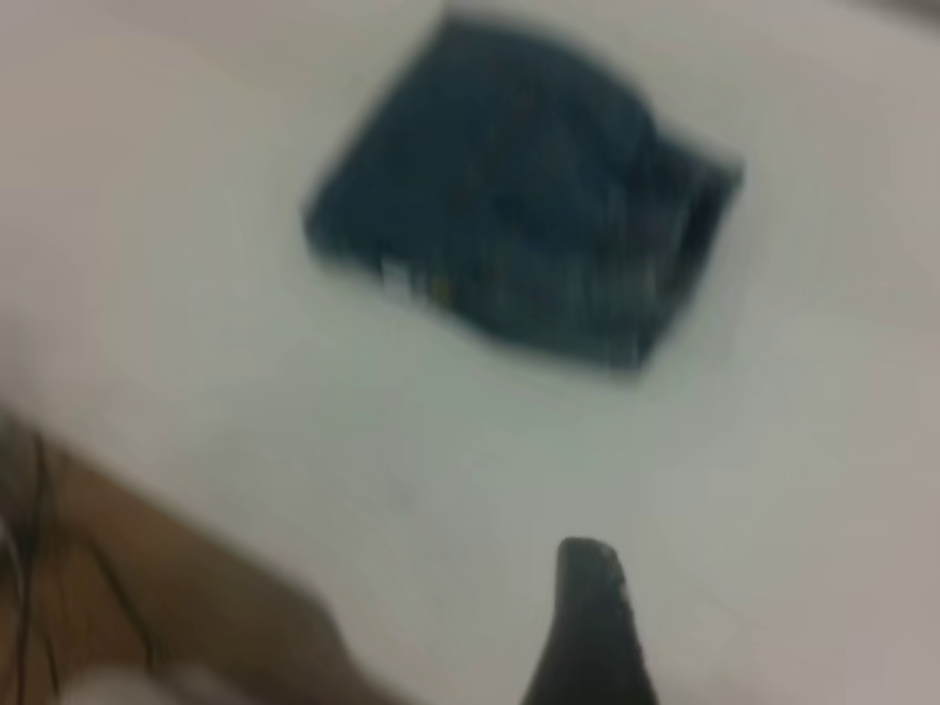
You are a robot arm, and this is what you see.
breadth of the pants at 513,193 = 23 centimetres
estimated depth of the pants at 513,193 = 56 centimetres
